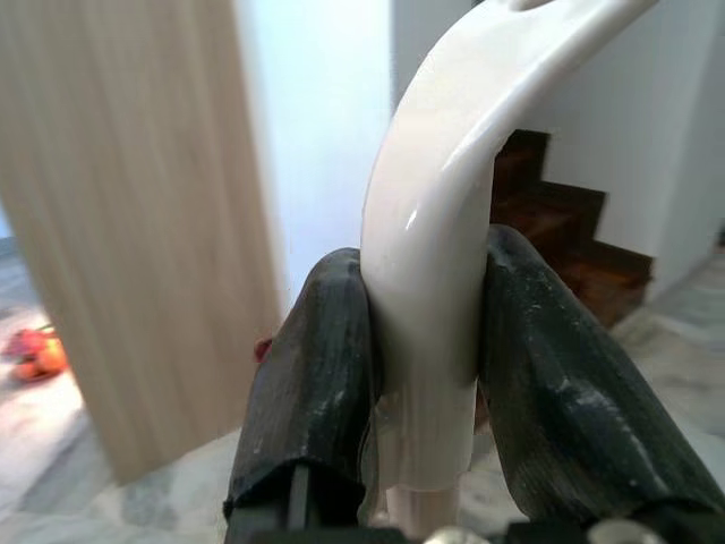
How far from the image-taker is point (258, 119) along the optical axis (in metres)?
0.905

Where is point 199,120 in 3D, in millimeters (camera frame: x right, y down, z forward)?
(-313, -278, 869)

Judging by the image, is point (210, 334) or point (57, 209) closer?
point (57, 209)

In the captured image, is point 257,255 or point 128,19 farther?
point 257,255

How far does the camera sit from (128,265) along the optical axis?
2.881 feet

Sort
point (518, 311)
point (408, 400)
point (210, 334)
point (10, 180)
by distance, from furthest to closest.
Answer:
point (210, 334) > point (10, 180) > point (408, 400) > point (518, 311)

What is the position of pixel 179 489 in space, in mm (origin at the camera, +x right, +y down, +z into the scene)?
(-407, 489, 1005)

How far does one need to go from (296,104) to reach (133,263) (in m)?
0.437

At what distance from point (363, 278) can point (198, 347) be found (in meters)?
1.026

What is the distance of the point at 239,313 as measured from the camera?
105.8 cm

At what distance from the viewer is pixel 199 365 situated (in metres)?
1.033

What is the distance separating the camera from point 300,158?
32.53 inches

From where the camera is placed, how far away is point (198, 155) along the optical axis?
0.888 metres

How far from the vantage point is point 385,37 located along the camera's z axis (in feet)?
1.897

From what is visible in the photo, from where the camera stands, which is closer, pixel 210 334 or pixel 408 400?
pixel 408 400

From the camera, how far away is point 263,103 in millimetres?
874

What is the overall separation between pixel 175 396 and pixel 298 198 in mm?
535

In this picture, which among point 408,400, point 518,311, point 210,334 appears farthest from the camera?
point 210,334

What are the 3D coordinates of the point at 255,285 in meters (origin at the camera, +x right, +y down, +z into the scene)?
(-0.252, 0.042, 1.059)

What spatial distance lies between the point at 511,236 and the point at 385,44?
57.0cm

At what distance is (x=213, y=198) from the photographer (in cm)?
93.2

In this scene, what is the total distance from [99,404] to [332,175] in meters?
0.668

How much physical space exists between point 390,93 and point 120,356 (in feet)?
2.418
